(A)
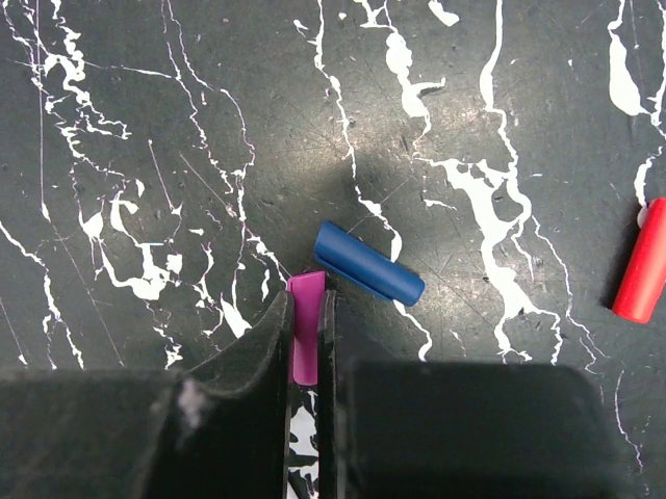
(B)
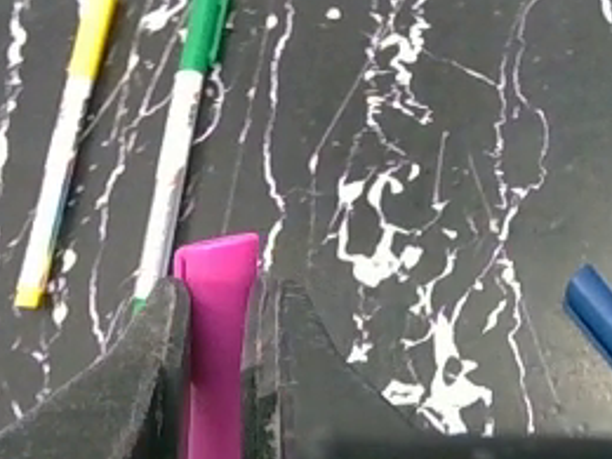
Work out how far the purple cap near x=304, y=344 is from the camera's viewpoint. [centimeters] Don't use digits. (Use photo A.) Fourteen centimetres
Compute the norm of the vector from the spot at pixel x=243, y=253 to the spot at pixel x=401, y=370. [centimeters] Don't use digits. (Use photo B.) Seventeen centimetres
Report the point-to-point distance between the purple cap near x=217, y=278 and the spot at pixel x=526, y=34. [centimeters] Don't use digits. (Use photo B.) Twenty-two centimetres
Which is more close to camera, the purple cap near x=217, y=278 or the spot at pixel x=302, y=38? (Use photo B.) The purple cap near x=217, y=278
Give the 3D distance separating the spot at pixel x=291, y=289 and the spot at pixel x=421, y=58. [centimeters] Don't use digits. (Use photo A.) Nine centimetres
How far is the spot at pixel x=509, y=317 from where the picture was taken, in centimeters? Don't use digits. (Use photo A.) Fifteen centimetres
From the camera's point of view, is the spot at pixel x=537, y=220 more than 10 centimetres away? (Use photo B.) Yes
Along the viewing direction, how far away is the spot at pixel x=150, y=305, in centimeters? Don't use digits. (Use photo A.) Sixteen centimetres
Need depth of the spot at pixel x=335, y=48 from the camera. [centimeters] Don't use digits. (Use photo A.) Fourteen centimetres
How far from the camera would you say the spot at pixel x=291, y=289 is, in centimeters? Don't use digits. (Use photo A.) Fifteen centimetres
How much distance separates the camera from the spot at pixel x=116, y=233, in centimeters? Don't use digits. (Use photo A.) Fifteen centimetres
